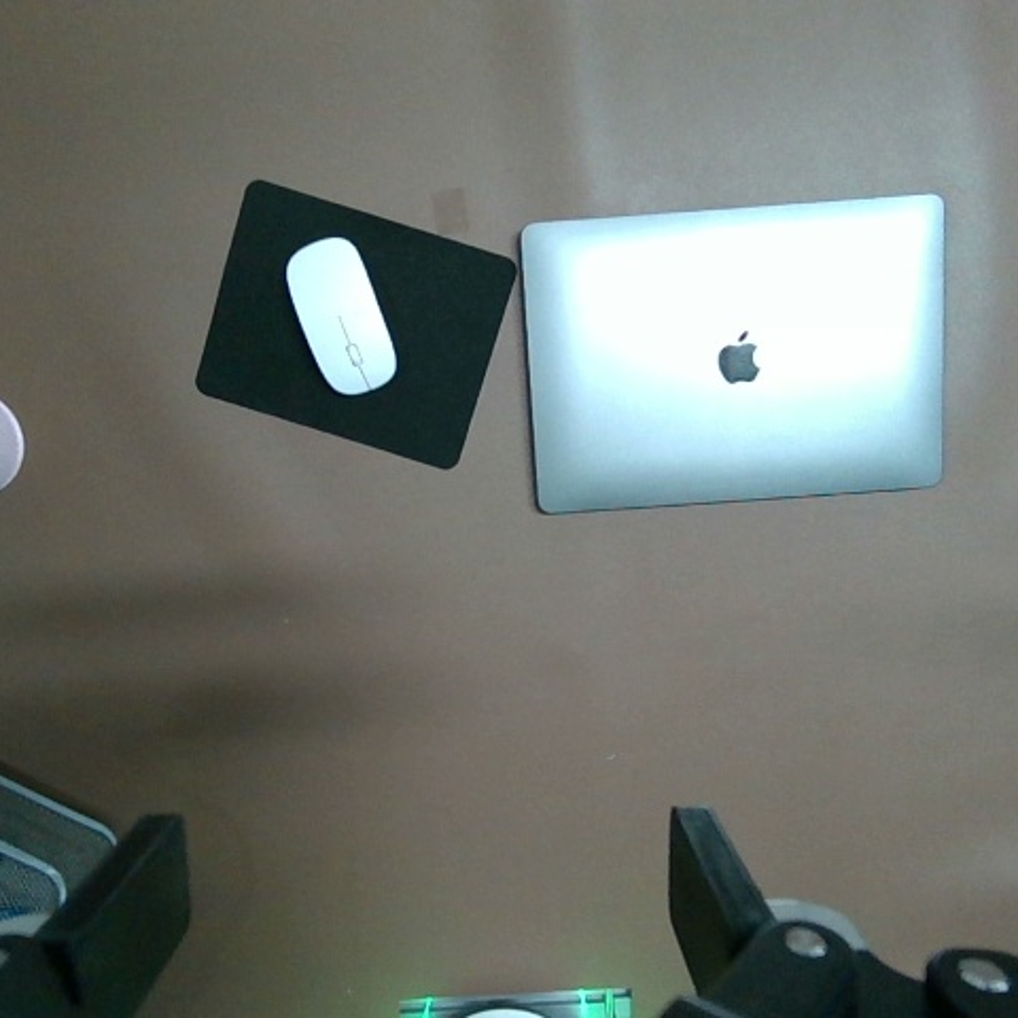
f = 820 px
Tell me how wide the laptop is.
About 21.0 centimeters.
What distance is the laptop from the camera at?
59.9 centimeters from the camera.
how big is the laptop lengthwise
I'd guess 30.3 centimeters.
